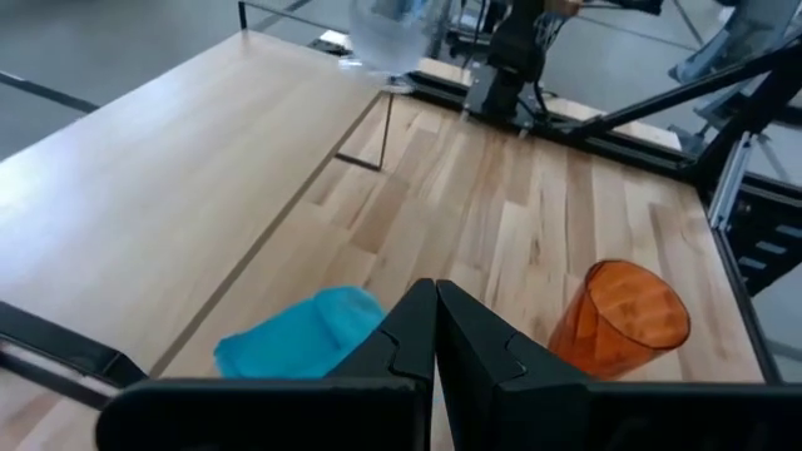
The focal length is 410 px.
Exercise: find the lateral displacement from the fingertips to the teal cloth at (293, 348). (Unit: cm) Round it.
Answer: left by 11 cm
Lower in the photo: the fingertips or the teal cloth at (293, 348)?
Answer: the teal cloth at (293, 348)
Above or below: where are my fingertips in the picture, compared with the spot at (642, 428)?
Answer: above
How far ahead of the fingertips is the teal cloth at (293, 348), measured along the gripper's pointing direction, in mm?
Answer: 204 mm
